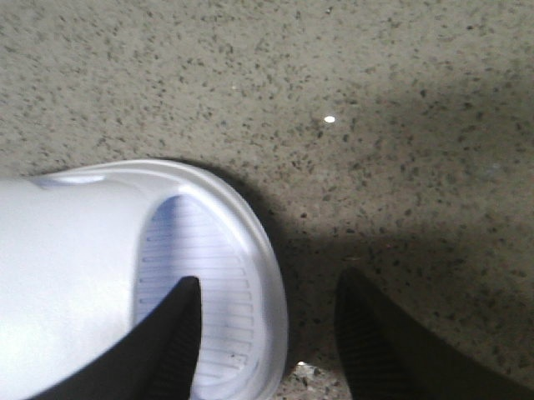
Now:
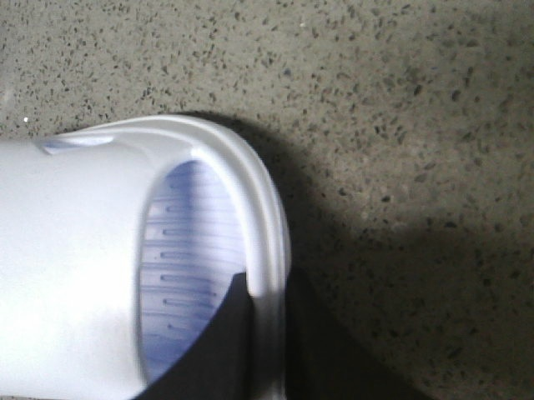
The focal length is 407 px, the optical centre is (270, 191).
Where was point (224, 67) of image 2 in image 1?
[172, 118]
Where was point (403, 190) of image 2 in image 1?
[315, 207]
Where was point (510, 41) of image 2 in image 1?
[377, 100]
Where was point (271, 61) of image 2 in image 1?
[210, 114]
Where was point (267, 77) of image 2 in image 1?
[207, 127]
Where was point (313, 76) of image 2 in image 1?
[244, 125]
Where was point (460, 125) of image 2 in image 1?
[350, 158]
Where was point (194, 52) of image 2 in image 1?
[146, 107]
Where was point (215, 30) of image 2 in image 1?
[163, 90]
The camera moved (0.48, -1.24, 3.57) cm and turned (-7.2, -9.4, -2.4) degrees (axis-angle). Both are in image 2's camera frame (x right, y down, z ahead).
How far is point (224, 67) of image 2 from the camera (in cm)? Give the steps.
Match in image 1: (172, 118)
Lens distortion: small
Corrected for the turn = (172, 118) rotated by (7.2, 9.4, 2.4) degrees = (243, 63)
Shift in x = 243 - 224 = 19 px
Pixels from centre = 243 - 270 = -27 px
Depth = (focal length · move right - pixels from centre · move ahead) / shift = (407 · 0.48 - (-27) · 3.57) / 19 = (195.36 - (-96.39)) / 19 = 291.75 / 19 = 15.4 cm
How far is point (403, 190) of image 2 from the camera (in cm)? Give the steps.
Match in image 1: (315, 207)
Lens distortion: small
Corrected for the turn = (315, 207) rotated by (7.2, 9.4, 2.4) degrees = (385, 159)
Shift in y = 159 - 190 = -31 px
Pixels from centre = 159 - 191 = -32 px
Depth = (focal length · move down - pixels from centre · move ahead) / shift = (407 · (-1.24) - (-32) · 3.57) / (-31) = (-504.68 - (-114.24)) / (-31) = -390.44 / (-31) = 12.6 cm
